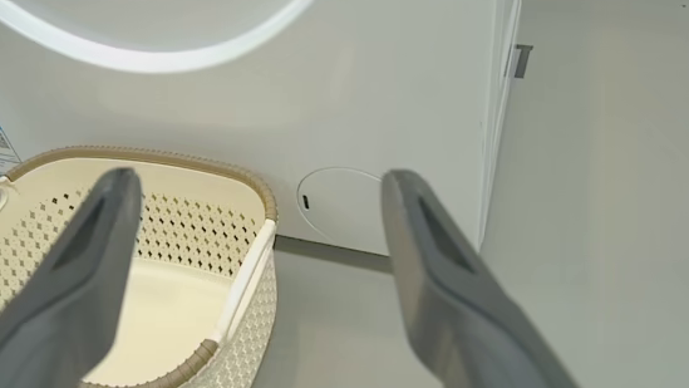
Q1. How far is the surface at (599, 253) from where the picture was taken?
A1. Its depth is about 628 mm.

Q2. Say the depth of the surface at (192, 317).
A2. 585 mm from the camera.

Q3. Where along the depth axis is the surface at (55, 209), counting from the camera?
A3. It's roughly 583 mm from the lens.

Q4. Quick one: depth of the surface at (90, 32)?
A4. 519 mm.

